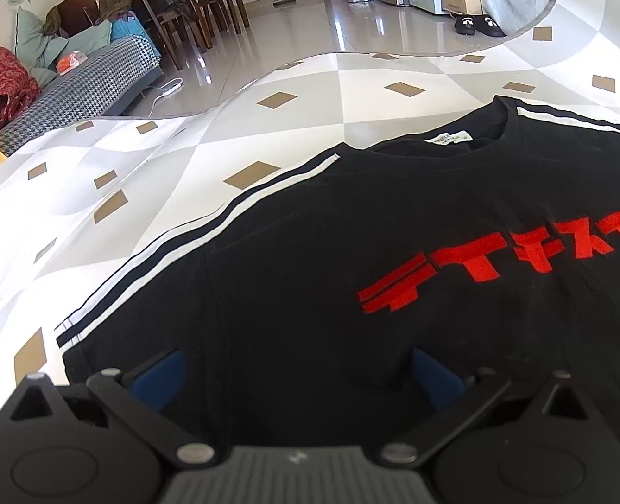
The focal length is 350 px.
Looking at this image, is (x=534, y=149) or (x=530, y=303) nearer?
(x=530, y=303)

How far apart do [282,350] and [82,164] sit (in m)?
0.61

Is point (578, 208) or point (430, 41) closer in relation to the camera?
point (578, 208)

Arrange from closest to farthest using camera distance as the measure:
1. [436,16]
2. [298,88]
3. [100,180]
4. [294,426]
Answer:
[294,426]
[298,88]
[100,180]
[436,16]

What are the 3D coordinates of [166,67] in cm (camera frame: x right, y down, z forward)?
(-89.4, -118.3, 183.4)

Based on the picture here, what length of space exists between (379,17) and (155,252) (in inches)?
104.19

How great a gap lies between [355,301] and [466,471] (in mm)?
122

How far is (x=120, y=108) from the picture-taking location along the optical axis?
4.388 feet

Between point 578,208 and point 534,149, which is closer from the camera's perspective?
point 578,208

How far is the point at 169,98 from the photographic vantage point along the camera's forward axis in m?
1.51

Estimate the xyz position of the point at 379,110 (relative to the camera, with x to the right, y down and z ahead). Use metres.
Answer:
(0.081, -0.165, 0.374)

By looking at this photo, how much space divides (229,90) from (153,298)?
55.66 inches

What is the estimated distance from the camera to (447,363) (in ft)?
0.36

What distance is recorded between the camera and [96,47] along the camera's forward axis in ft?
4.55

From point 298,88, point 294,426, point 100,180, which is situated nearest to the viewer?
point 294,426

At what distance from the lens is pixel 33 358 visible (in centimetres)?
20.3

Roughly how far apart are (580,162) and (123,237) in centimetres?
38.7

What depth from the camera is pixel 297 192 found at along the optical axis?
23.9 cm

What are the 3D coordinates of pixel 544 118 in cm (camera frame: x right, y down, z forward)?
(20.6, -12.0, 23.6)

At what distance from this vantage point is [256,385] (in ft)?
0.49

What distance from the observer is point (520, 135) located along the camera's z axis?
0.744ft

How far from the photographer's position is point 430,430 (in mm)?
64

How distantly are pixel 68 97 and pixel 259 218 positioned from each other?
128.6 centimetres
